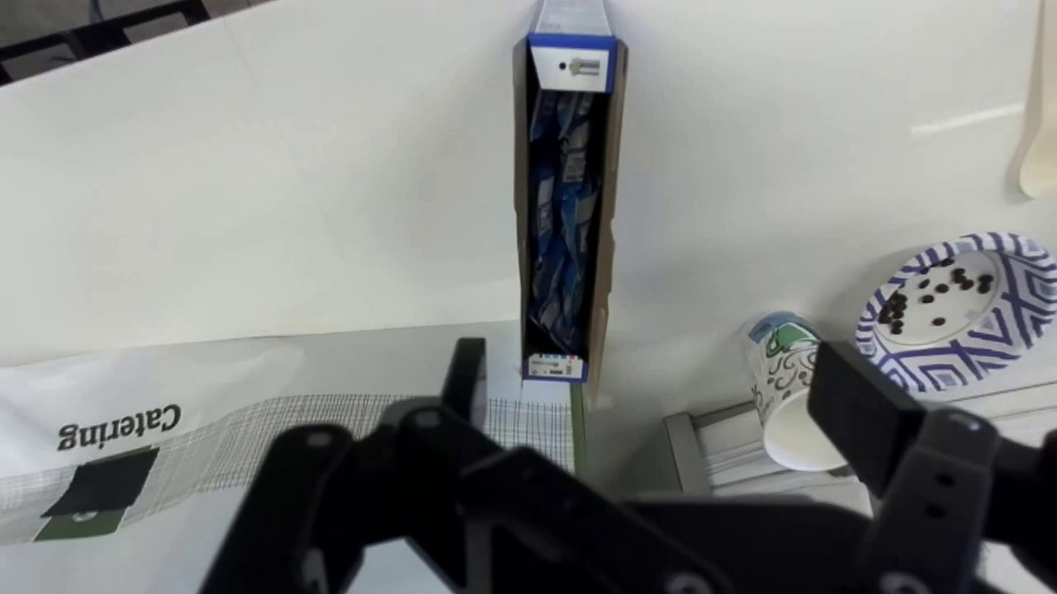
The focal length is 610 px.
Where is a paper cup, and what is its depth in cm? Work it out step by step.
Location: (781, 355)
Opposite edges: (774, 313), (808, 471)
Size in the image = sqrt((808 - 774)^2 + (471 - 313)^2) = 162 px
Physical size ≈ 12.7 cm
Distance from the camera = focal length * physical size / size in the image = 610 * 12.7 / 162 = 47.8 cm
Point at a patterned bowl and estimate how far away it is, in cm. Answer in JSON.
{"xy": [967, 355], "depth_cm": 51.1}
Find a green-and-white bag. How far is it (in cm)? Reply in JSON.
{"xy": [224, 421], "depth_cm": 46.5}
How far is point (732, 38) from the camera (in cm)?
39.1
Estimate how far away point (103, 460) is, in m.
0.499
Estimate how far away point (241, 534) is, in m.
0.085
